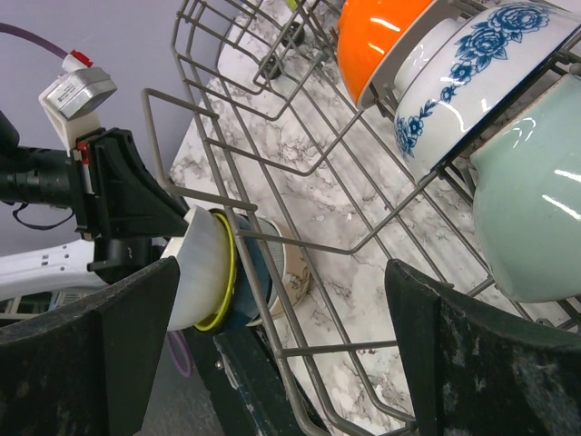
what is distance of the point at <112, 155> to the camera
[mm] Its depth is about 321 mm.
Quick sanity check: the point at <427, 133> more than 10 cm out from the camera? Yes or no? Yes
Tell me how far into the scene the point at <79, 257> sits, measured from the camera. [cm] Somewhere near 48.4 cm.
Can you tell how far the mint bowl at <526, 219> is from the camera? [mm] The mint bowl at <526, 219> sits about 146 mm away.
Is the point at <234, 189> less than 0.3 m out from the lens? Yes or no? No
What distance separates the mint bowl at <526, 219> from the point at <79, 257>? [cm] roughly 51.9 cm
